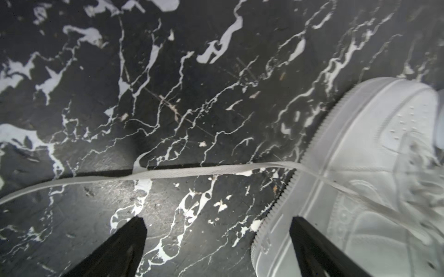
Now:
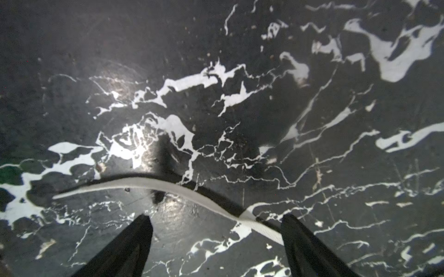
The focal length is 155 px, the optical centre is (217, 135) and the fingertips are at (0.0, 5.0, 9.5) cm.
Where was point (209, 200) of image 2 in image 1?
[94, 176]
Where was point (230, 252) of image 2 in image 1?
[148, 208]
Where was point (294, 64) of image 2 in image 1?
[81, 32]
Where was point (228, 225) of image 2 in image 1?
[128, 187]
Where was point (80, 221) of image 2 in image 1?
out of view
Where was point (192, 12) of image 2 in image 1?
out of view
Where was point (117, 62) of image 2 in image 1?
out of view
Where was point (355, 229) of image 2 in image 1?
[233, 132]
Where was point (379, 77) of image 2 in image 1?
[160, 11]
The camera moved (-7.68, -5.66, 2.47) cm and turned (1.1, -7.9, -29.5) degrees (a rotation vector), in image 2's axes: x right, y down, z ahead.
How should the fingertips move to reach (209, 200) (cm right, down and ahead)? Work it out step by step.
In image 1: (94, 176)
Lens distortion: small
Corrected for the turn = (94, 176) rotated by (-1.1, 7.9, 29.5) degrees = (120, 120)
Parallax in x = 120 − 209 = -89 px
Pixels from centre = 120 − 217 = -97 px
Depth = (focal length × move right − pixels from centre × move ahead) ÷ parallax = (155 × (-7.68) − (-97) × 2.47) ÷ (-89) = (-1190.4 − (-239.59)) ÷ (-89) = -950.81 ÷ (-89) = 10.7 cm
Right of the camera ≈ -0.5 cm
Down from the camera ≈ 4.2 cm
Offset = (right, down, depth) − fingertips = (-0.5, 4.2, 10.7) − (0.0, 5.0, 9.5) = (-0.5, -0.8, 1.2) cm
Between the fingers? maybe
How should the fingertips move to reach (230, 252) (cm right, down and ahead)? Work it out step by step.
In image 1: (148, 208)
Lens distortion: small
Corrected for the turn = (148, 208) rotated by (-1.1, 7.9, 29.5) degrees = (145, 171)
Parallax in x = 145 − 230 = -85 px
Pixels from centre = 145 − 217 = -72 px
Depth = (focal length × move right − pixels from centre × move ahead) ÷ parallax = (155 × (-7.68) − (-72) × 2.47) ÷ (-85) = (-1190.4 − (-177.84)) ÷ (-85) = -1012.56 ÷ (-85) = 11.9 cm
Right of the camera ≈ 1.1 cm
Down from the camera ≈ 8.5 cm
Offset = (right, down, depth) − fingertips = (1.1, 8.5, 11.9) − (0.0, 5.0, 9.5) = (1.1, 3.5, 2.4) cm
Between the fingers? no
